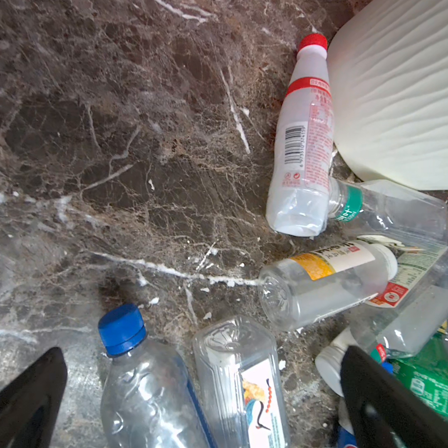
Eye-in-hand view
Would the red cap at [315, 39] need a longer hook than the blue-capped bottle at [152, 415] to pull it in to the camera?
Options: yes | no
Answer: yes
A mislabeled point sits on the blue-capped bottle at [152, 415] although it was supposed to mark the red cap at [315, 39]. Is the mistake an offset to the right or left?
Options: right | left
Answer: left
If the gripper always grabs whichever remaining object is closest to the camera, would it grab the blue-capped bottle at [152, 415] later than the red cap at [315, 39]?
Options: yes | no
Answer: no
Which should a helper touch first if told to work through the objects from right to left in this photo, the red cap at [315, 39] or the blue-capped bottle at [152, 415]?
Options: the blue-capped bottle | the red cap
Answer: the red cap
